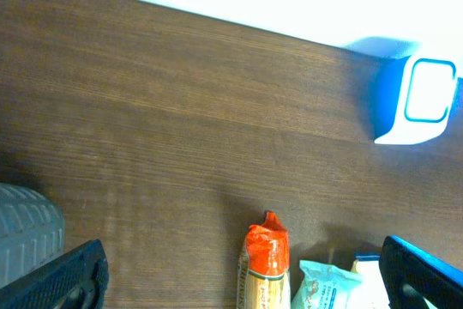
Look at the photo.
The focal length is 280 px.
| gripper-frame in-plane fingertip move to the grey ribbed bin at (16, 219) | left 7.6 in and down 3.1 in |
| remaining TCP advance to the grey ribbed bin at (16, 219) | 4.5 in |
